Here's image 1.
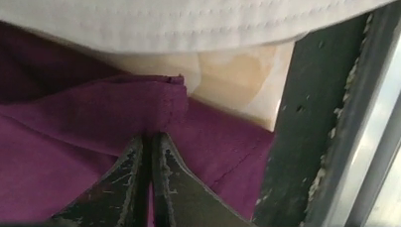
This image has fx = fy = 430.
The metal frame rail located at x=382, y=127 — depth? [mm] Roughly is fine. 193 millimeters
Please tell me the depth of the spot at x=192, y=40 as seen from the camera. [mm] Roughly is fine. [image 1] 151 millimeters
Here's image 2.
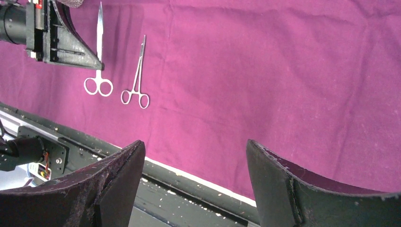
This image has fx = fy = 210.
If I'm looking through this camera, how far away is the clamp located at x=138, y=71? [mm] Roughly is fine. 401 millimeters
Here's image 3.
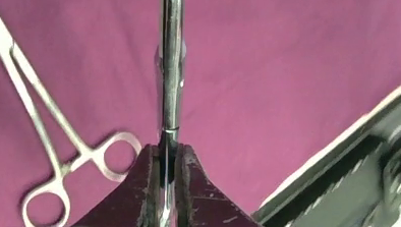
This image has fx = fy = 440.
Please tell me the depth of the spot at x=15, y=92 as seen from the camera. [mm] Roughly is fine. 190 millimeters
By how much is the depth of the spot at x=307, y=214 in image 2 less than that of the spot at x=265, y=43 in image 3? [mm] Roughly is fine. 211 millimeters
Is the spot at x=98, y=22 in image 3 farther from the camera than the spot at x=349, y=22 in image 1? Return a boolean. true
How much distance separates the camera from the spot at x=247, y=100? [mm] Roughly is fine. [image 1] 179 millimeters
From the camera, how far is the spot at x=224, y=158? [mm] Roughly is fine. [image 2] 339 millimeters
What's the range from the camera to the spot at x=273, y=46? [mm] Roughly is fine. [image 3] 283 millimeters
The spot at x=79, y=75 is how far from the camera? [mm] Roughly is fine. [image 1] 168 millimeters
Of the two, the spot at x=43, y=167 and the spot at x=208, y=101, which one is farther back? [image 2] the spot at x=43, y=167
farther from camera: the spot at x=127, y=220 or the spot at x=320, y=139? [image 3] the spot at x=320, y=139
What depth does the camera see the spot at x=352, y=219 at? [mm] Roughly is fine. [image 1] 230 millimeters
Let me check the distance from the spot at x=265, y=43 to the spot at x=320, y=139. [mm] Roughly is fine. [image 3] 108 millimeters
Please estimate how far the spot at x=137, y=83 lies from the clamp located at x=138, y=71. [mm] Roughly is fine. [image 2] 23 millimeters
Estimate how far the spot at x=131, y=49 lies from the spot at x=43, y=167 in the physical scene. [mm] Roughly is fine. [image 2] 396 millimeters
